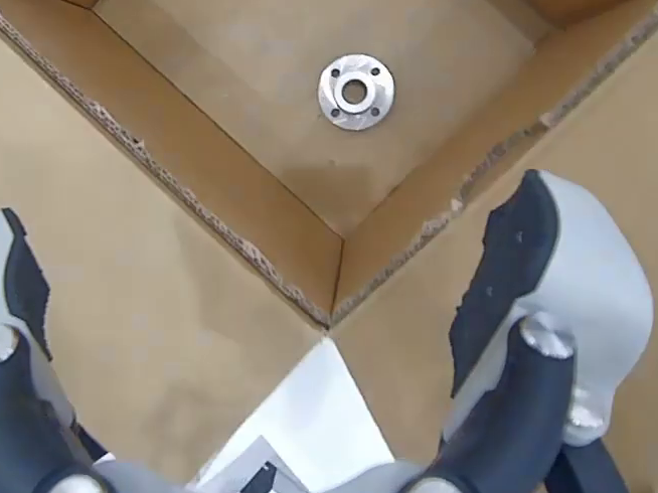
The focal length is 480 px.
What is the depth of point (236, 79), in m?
0.388
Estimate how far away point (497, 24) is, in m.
0.340
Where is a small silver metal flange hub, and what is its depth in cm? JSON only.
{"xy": [357, 89], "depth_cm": 36.7}
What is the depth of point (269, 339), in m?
0.244
